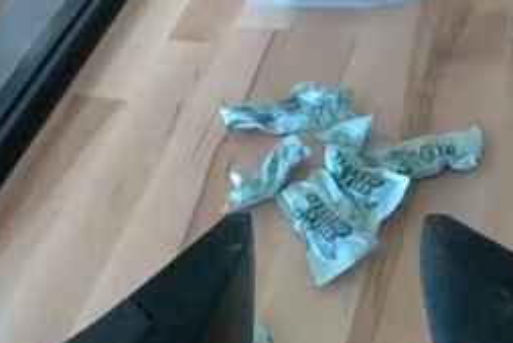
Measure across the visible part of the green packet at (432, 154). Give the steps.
Real size ≈ 5.1 cm
Endpoints: (375, 165), (481, 146)
Apparent size = √((481 - 375)² + (165 - 146)²) = 108 px
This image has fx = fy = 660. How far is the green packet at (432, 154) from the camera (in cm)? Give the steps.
Distance = focal length × real size / apparent size = 660 × 5.1 / 108 = 31.2 cm
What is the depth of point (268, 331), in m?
0.288
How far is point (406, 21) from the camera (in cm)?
39.0
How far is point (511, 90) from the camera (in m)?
0.337
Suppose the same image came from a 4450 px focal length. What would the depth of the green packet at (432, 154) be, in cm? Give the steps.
Distance = focal length × real size / apparent size = 4450 × 5.1 / 108 = 210.1 cm
